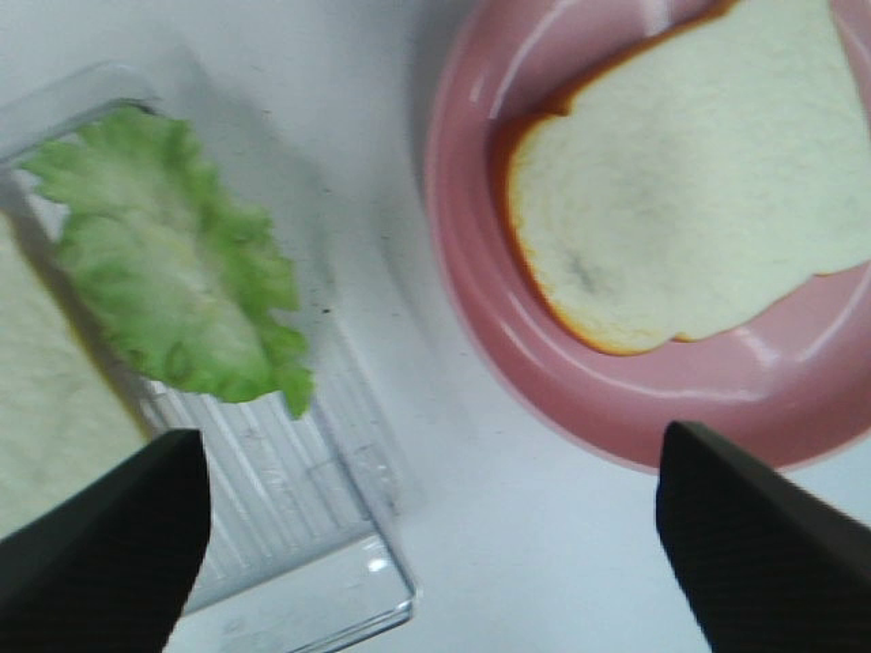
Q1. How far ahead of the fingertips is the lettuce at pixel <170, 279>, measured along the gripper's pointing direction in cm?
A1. The lettuce at pixel <170, 279>: 12 centimeters.

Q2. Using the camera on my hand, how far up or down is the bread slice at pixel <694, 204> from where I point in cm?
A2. Estimate: 2 centimeters up.

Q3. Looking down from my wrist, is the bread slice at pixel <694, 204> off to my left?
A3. no

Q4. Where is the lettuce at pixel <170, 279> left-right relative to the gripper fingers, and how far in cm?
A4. 9 centimeters to the left, roughly.

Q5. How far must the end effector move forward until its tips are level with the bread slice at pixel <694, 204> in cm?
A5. 13 centimeters in the pointing direction.

